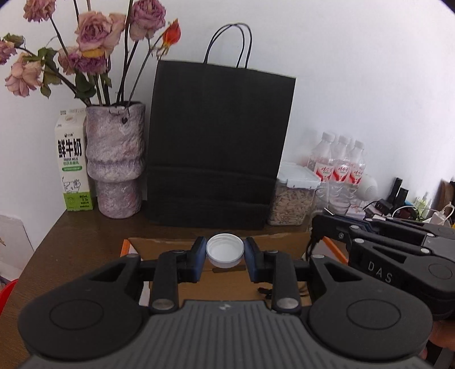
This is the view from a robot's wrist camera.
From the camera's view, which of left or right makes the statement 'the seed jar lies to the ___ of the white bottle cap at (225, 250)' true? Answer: right
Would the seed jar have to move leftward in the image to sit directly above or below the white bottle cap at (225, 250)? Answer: yes
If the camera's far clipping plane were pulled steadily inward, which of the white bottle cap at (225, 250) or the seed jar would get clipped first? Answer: the seed jar
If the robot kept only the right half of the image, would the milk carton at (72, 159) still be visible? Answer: no
